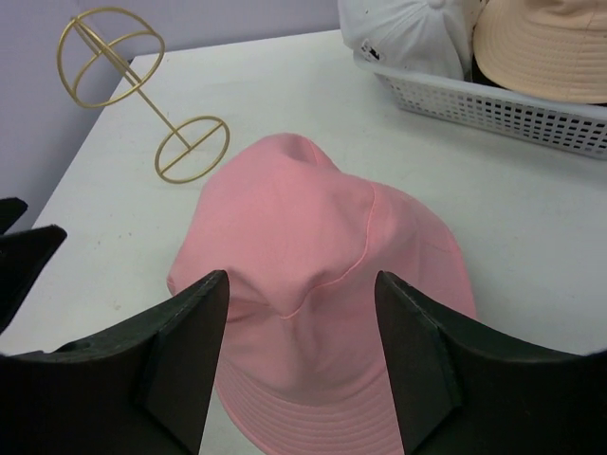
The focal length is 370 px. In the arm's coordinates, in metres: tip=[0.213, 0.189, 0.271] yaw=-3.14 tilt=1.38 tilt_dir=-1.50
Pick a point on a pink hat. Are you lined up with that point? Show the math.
Pink hat: at (302, 234)
Going straight down, the gripper lands at: (339, 318)
Offset right in the image ≈ -0.008 m
Offset up in the image ≈ 0.034 m
Image right, in the arm's axes = (cos(yaw), sin(yaw)) = (cos(-3.14), sin(-3.14)) = (-1.000, -0.002)
Image up, in the arm's axes = (-sin(yaw), cos(yaw)) = (0.002, -1.000)
Move = offset right * image right + offset up * image up = -0.008 * (-1.000, -0.002) + 0.034 * (0.002, -1.000) = (0.008, -0.034) m
New position = tip + move = (0.213, 0.189) + (0.008, -0.034) = (0.221, 0.155) m
Distance to move = sqrt(0.008^2 + (-0.034)^2) = 0.035 m
Lined up (within 0.02 m)? 0.035 >= 0.02, so no
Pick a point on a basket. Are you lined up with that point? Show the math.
Basket: at (567, 127)
Going straight down, the gripper lands at: (339, 318)
Offset right in the image ≈ 0.210 m
Offset up in the image ≈ 0.218 m
Image right, in the arm's axes = (cos(yaw), sin(yaw)) = (cos(-3.14), sin(-3.14)) = (-1.000, -0.002)
Image up, in the arm's axes = (-sin(yaw), cos(yaw)) = (0.002, -1.000)
Move = offset right * image right + offset up * image up = 0.210 * (-1.000, -0.002) + 0.218 * (0.002, -1.000) = (-0.210, -0.218) m
New position = tip + move = (0.213, 0.189) + (-0.210, -0.218) = (0.003, -0.029) m
Distance to move = sqrt((-0.210)^2 + (-0.218)^2) = 0.303 m
Lined up (within 0.02 m)? 0.303 >= 0.02, so no
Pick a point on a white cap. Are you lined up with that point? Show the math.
White cap: at (413, 35)
Going straight down, the gripper lands at: (339, 318)
Offset right in the image ≈ 0.076 m
Offset up in the image ≈ 0.308 m
Image right, in the arm's axes = (cos(yaw), sin(yaw)) = (cos(-3.14), sin(-3.14)) = (-1.000, -0.002)
Image up, in the arm's axes = (-sin(yaw), cos(yaw)) = (0.002, -1.000)
Move = offset right * image right + offset up * image up = 0.076 * (-1.000, -0.002) + 0.308 * (0.002, -1.000) = (-0.075, -0.308) m
New position = tip + move = (0.213, 0.189) + (-0.075, -0.308) = (0.138, -0.119) m
Distance to move = sqrt((-0.075)^2 + (-0.308)^2) = 0.317 m
Lined up (within 0.02 m)? 0.317 >= 0.02, so no
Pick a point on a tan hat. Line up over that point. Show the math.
Tan hat: at (538, 47)
Going straight down, the gripper lands at: (339, 318)
Offset right in the image ≈ 0.182 m
Offset up in the image ≈ 0.260 m
Image right, in the arm's axes = (cos(yaw), sin(yaw)) = (cos(-3.14), sin(-3.14)) = (-1.000, -0.002)
Image up, in the arm's axes = (-sin(yaw), cos(yaw)) = (0.002, -1.000)
Move = offset right * image right + offset up * image up = 0.182 * (-1.000, -0.002) + 0.260 * (0.002, -1.000) = (-0.181, -0.260) m
New position = tip + move = (0.213, 0.189) + (-0.181, -0.260) = (0.032, -0.071) m
Distance to move = sqrt((-0.181)^2 + (-0.260)^2) = 0.317 m
Already lined up (within 0.02 m)? 0.317 >= 0.02, so no
